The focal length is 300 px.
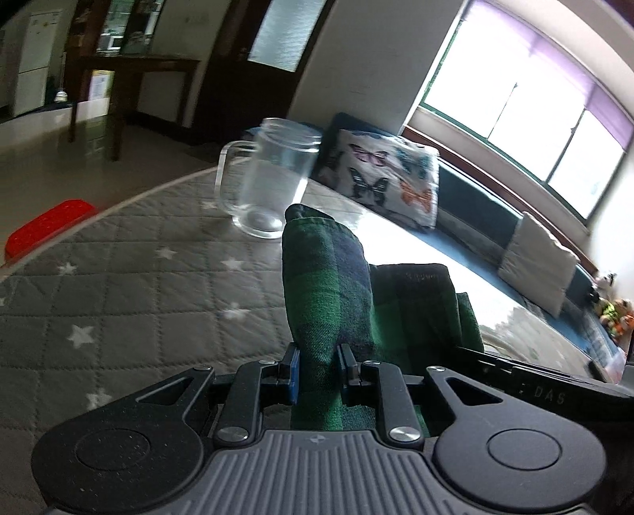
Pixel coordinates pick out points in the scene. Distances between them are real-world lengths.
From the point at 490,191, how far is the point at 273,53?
2.06 meters

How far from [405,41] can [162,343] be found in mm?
2080

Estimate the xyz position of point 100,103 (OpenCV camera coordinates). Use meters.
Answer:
(-2.694, -2.144, 2.370)

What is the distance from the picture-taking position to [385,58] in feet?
4.88

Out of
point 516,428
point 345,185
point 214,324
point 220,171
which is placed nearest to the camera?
point 516,428

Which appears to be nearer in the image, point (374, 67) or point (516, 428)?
point (516, 428)

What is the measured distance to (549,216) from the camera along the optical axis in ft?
6.71

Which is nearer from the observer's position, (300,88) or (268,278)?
(268,278)

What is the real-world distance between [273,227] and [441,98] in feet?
8.26

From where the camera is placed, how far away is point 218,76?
196.1cm

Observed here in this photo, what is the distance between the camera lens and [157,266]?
0.899ft

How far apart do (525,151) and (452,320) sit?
9.081 ft

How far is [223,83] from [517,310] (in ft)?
8.66

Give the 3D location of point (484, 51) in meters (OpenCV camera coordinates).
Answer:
(1.412, -1.959, 1.666)

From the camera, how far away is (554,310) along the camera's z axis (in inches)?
59.36

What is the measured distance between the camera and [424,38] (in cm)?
133.2

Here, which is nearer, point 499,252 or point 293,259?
point 293,259

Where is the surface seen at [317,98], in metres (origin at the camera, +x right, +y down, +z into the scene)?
(-0.013, -1.237, 1.763)

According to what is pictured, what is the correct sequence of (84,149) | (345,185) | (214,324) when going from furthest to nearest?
(84,149) > (345,185) > (214,324)

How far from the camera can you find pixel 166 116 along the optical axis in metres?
2.13

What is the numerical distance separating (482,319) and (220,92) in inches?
103.23

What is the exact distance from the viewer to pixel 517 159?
2.06 metres

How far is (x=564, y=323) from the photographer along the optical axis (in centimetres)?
148.7
